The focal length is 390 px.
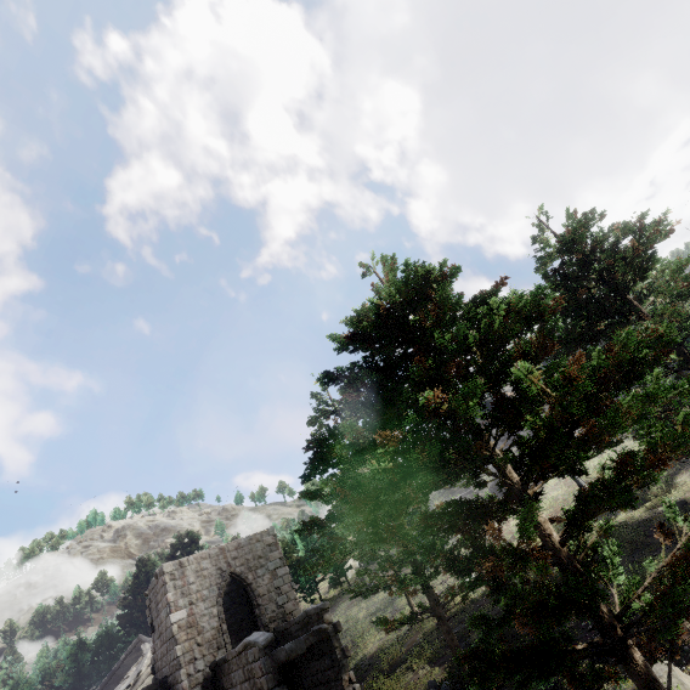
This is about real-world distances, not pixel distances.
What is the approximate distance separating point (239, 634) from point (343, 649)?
35.5ft

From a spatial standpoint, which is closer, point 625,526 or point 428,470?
point 428,470

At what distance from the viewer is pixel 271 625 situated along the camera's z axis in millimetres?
18839

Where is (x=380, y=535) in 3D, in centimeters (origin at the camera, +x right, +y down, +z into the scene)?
(55, 292, 597)

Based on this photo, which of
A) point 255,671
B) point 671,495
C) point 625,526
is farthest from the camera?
point 671,495

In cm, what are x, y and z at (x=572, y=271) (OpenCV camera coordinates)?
(826, -266, 1415)

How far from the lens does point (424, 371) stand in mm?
5283

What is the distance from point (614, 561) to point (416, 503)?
802cm

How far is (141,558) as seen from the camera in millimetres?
50187

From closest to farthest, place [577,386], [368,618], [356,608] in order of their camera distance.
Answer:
[577,386], [368,618], [356,608]

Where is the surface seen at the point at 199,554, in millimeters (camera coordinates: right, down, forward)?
(-7247, 10475, 19343)

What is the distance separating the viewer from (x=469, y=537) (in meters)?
7.37

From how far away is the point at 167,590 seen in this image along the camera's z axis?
17726mm

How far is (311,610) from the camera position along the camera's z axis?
1625cm

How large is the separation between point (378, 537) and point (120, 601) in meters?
53.6

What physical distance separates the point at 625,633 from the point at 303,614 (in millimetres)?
15293

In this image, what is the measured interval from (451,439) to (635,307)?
36.0 feet

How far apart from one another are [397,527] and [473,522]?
152cm

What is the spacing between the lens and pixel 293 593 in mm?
20206

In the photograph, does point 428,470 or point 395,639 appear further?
point 395,639

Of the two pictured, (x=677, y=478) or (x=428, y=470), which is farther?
(x=677, y=478)

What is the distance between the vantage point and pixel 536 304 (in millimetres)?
5166

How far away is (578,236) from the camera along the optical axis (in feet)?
43.5
